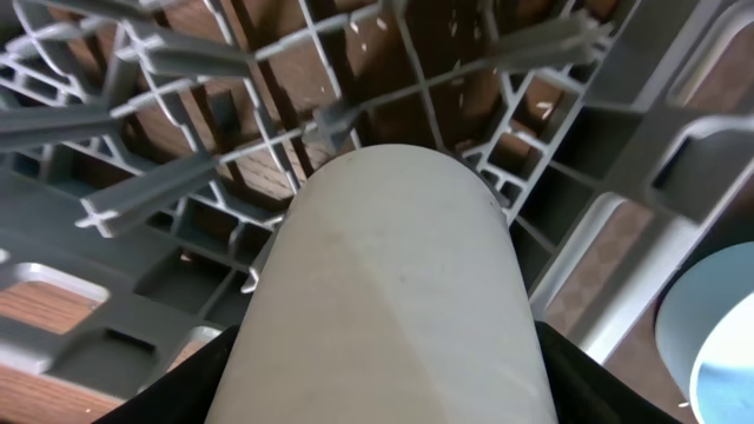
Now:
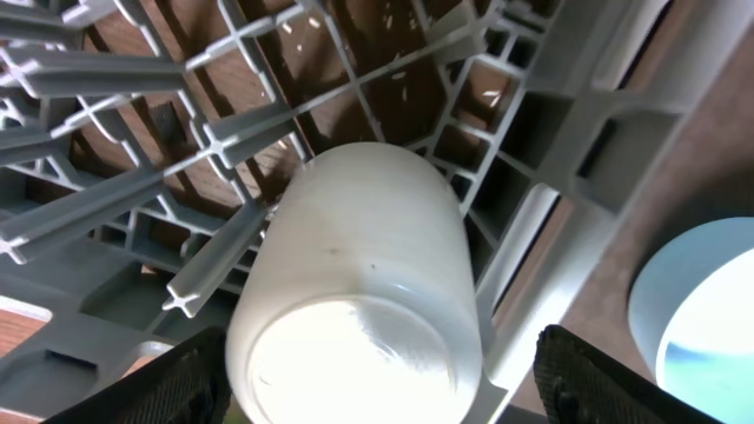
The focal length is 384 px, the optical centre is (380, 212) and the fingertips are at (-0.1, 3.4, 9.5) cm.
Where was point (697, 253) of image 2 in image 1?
[734, 271]
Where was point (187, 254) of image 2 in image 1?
[234, 242]
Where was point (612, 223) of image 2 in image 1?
[694, 231]
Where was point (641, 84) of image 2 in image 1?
[727, 104]
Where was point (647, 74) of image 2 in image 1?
[731, 95]
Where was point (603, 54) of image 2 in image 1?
[680, 73]
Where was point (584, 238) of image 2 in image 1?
[664, 245]
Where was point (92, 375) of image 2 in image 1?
[150, 356]
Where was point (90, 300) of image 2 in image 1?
[142, 282]
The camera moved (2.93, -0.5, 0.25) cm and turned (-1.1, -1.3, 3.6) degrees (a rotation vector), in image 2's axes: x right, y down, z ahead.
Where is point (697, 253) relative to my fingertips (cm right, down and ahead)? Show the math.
Same point in image 1: (734, 271)
Lens distortion: small
Corrected for the turn = (734, 271) rotated by (1.1, 1.3, -3.6) degrees = (753, 242)
Parallax in x = 753 - 697 = 56 px
Pixels from centre = 753 - 380 = 373 px
Depth = (focal length * move right - pixels from centre * move ahead) / parallax = (384 * 2.93 - 373 * 0.25) / 56 = (1125.12 - 93.25) / 56 = 1031.87 / 56 = 18.4 cm
Right of the camera ≈ 15.4 cm
Down from the camera ≈ 2.0 cm
From the fingertips = (right, down, depth) - fingertips = (15.4, 2.0, 18.4) - (-0.1, 3.4, 9.5) = (15.5, -1.4, 8.9) cm
Between the fingers? no
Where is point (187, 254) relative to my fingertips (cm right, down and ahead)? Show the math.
Same point in image 1: (234, 242)
Lens distortion: small
Corrected for the turn = (234, 242) rotated by (1.1, 1.3, -3.6) degrees = (246, 243)
Parallax in x = 246 - 187 = 59 px
Pixels from centre = 246 - 380 = -134 px
Depth = (focal length * move right - pixels from centre * move ahead) / parallax = (384 * 2.93 - (-134) * 0.25) / 59 = (1125.12 - (-33.5)) / 59 = 1158.62 / 59 = 19.6 cm
Right of the camera = (x - centre x) * depth / focal length = (187 - 380) * 19.6 / 384 = -9.9 cm
Down from the camera = (y - centre y) * depth / focal length = (254 - 212) * 19.6 / 384 = 2.1 cm
From the fingertips = (right, down, depth) - fingertips = (-9.9, 2.1, 19.6) - (-0.1, 3.4, 9.5) = (-9.8, -1.3, 10.1) cm
Between the fingers? no
